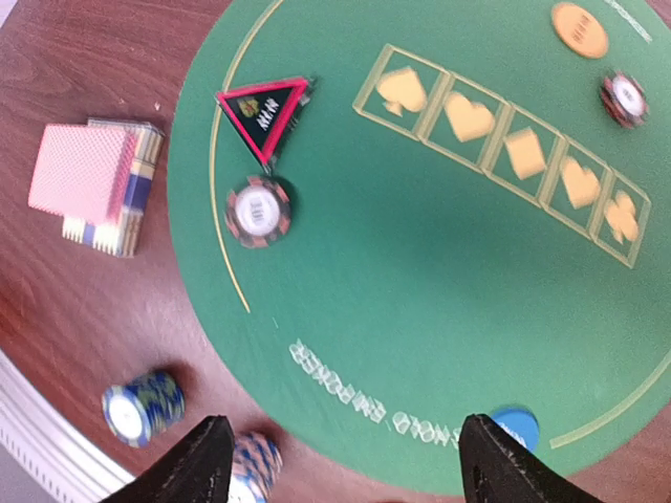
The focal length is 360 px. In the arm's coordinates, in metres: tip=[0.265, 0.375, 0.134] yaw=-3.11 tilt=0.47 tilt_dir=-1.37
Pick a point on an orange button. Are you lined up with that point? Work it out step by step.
Orange button: at (579, 28)
Spot straight below the gripper: (362, 347)
Gap right in the picture ≈ 0.180 m
Gap up in the picture ≈ 0.229 m
Picture right, in the arm's axes = (cos(yaw), sin(yaw)) = (cos(-3.11), sin(-3.11)) = (-1.000, -0.032)
Picture up, in the arm's axes = (-sin(yaw), cos(yaw)) = (0.032, -1.000)
Move = gap right × picture right + gap up × picture up = 0.180 × (-1.000, -0.032) + 0.229 × (0.032, -1.000) = (-0.173, -0.235) m
New position = tip + move = (0.265, 0.375) + (-0.173, -0.235) = (0.092, 0.140) m
Distance to move = √((-0.173)² + (-0.235)²) = 0.292 m
Lined up (within 0.02 m)? 0.292 ≥ 0.02, so no
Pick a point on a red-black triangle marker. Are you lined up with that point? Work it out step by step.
Red-black triangle marker: at (262, 107)
Spot straight below the gripper: (362, 347)
Gap right in the picture ≈ -0.057 m
Gap up in the picture ≈ 0.150 m
Picture right, in the arm's axes = (cos(yaw), sin(yaw)) = (cos(-3.11), sin(-3.11)) = (-1.000, -0.032)
Picture up, in the arm's axes = (-sin(yaw), cos(yaw)) = (0.032, -1.000)
Move = gap right × picture right + gap up × picture up = -0.057 × (-1.000, -0.032) + 0.150 × (0.032, -1.000) = (0.062, -0.148) m
New position = tip + move = (0.265, 0.375) + (0.062, -0.148) = (0.327, 0.227) m
Distance to move = √(0.062² + (-0.148)²) = 0.160 m
Lined up (within 0.02 m)? 0.160 ≥ 0.02, so no
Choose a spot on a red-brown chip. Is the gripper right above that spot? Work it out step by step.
Red-brown chip: at (257, 211)
Spot straight below the gripper: (362, 347)
Gap right in the picture ≈ -0.059 m
Gap up in the picture ≈ 0.083 m
Picture right, in the arm's axes = (cos(yaw), sin(yaw)) = (cos(-3.11), sin(-3.11)) = (-1.000, -0.032)
Picture up, in the arm's axes = (-sin(yaw), cos(yaw)) = (0.032, -1.000)
Move = gap right × picture right + gap up × picture up = -0.059 × (-1.000, -0.032) + 0.083 × (0.032, -1.000) = (0.062, -0.081) m
New position = tip + move = (0.265, 0.375) + (0.062, -0.081) = (0.327, 0.294) m
Distance to move = √(0.062² + (-0.081)²) = 0.102 m
Lined up (within 0.02 m)? 0.102 ≥ 0.02, so no
